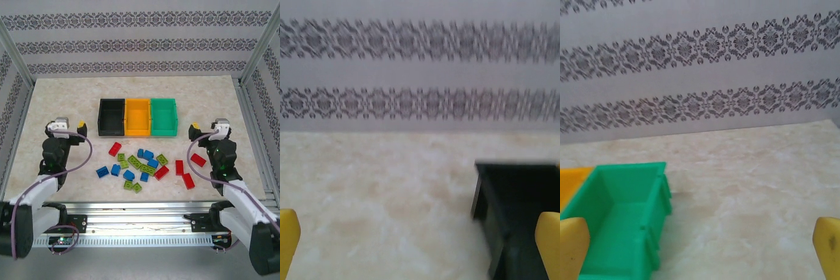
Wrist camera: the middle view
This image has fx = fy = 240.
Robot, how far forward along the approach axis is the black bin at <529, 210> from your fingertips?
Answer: Roughly 0.207 m.
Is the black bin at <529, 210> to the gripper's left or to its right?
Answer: I'd say right.
